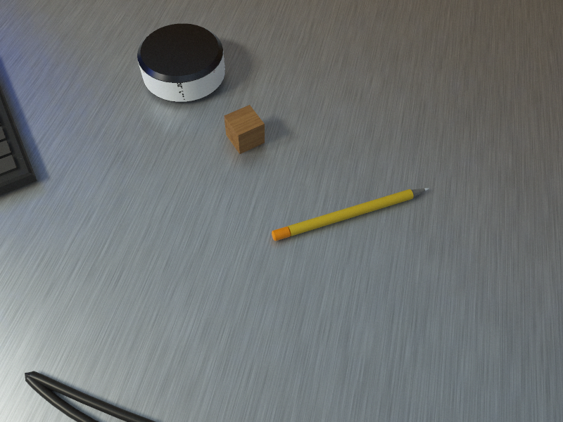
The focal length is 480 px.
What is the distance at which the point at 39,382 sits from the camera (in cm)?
34.0

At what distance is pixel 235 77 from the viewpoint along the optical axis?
0.509m

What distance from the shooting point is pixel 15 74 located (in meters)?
0.504

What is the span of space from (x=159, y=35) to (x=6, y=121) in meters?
0.167

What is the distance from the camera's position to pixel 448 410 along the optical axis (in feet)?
1.121

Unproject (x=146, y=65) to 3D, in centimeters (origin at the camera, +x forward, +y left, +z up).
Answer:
(46.6, 13.1, 14.1)

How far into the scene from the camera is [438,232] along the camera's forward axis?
417mm

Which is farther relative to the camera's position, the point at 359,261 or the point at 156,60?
the point at 156,60

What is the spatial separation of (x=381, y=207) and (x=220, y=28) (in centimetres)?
28.7

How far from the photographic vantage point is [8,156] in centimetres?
42.8

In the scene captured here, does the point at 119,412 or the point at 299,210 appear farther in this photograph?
the point at 299,210

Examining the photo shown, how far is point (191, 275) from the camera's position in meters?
0.391

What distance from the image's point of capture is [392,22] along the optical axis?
562 millimetres

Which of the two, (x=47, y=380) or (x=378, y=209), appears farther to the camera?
(x=378, y=209)

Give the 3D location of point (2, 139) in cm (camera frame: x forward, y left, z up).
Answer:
(43.8, 25.3, 6.5)

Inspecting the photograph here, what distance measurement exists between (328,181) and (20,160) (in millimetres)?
276

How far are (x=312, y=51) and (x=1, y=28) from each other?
35.0cm
